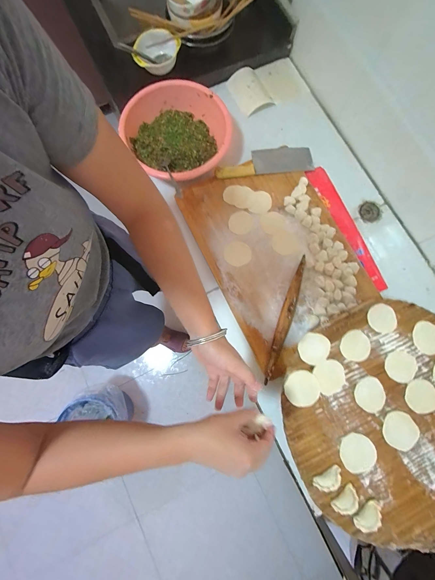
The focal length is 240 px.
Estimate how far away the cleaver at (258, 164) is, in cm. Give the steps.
Endpoints: (215, 171), (313, 162)
Actual span ≈ 28.1 cm
Span in the image = √((313 − 215)² + (171 − 162)²) = 98 px
Depth = focal length × actual span / span in the image = 240 × 28.1 / 98 = 68.8 cm
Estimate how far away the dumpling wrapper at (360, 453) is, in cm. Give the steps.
Endpoints: (358, 433), (358, 474)
Actual span ≈ 8.1 cm
Span in the image = 474 − 433 = 41 px
Depth = focal length × actual span / span in the image = 240 × 8.1 / 41 = 47.4 cm
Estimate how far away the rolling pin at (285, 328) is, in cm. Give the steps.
Endpoints: (305, 256), (265, 385)
Actual span ≈ 33.8 cm
Span in the image = √((305 − 265)² + (385 − 256)²) = 135 px
Depth = focal length × actual span / span in the image = 240 × 33.8 / 135 = 60.1 cm
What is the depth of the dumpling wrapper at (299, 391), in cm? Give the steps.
Endpoints: (302, 369), (302, 408)
Actual span ≈ 7.8 cm
Span in the image = 408 − 369 = 39 px
Depth = focal length × actual span / span in the image = 240 × 7.8 / 39 = 48.0 cm
